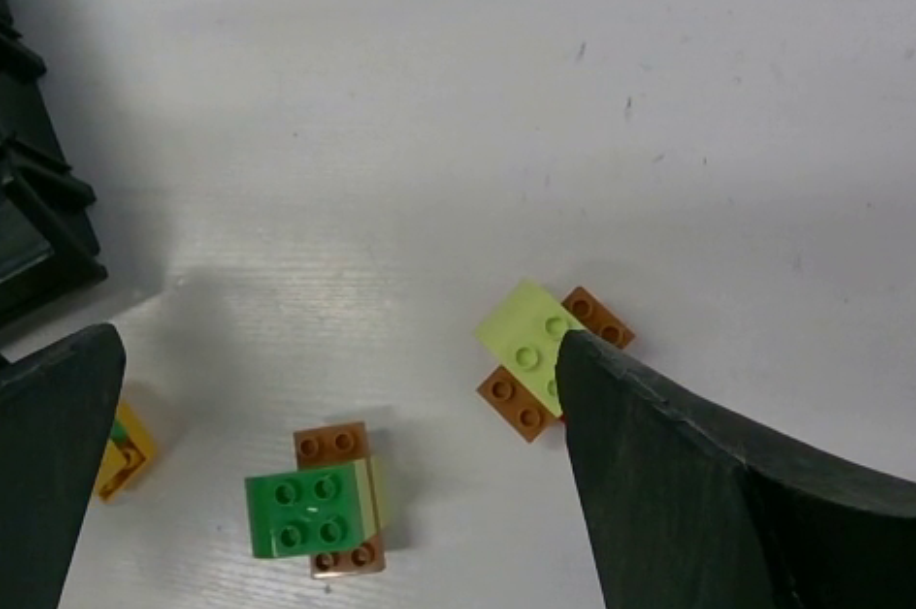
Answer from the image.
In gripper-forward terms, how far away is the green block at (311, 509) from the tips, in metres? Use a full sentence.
Depth-wise, along the approach, the green block at (311, 509) lies in front of the fingers by 0.032 metres.

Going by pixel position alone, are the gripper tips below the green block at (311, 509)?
No.

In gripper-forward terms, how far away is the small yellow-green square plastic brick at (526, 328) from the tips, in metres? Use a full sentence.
Depth-wise, along the approach, the small yellow-green square plastic brick at (526, 328) lies in front of the fingers by 0.084 metres.

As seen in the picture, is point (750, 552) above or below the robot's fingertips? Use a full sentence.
Point (750, 552) appears below the robot's fingertips in the picture.

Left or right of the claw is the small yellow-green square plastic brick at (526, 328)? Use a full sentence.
With respect to the fingers, the small yellow-green square plastic brick at (526, 328) is located on the right.

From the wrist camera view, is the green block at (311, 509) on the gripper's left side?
Yes

